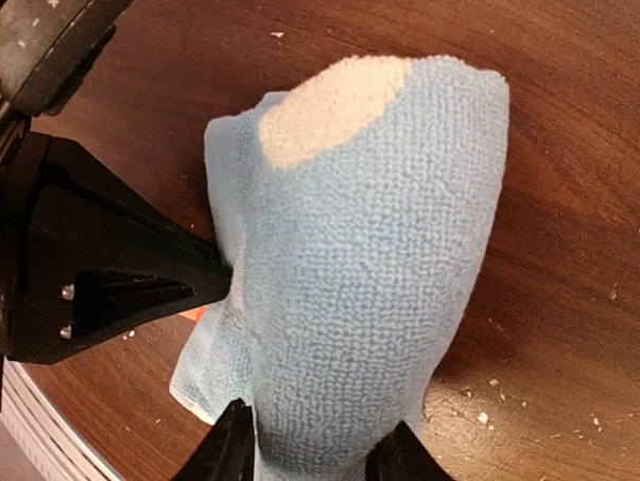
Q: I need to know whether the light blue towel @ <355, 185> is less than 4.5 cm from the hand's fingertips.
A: no
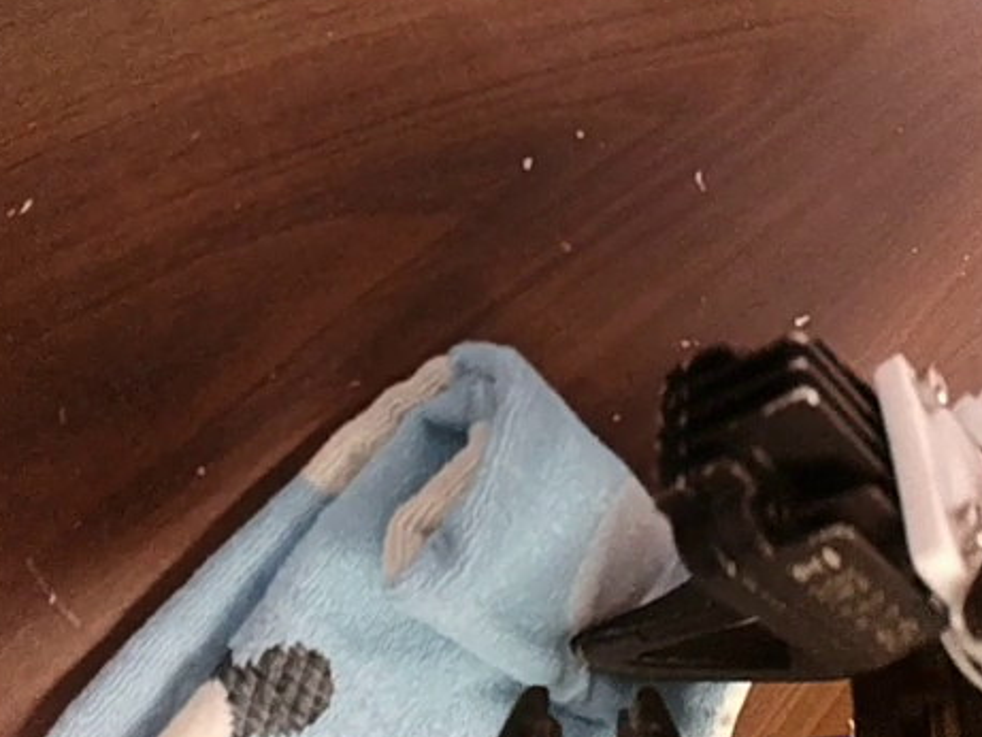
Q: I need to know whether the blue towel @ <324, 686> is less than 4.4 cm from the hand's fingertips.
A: no
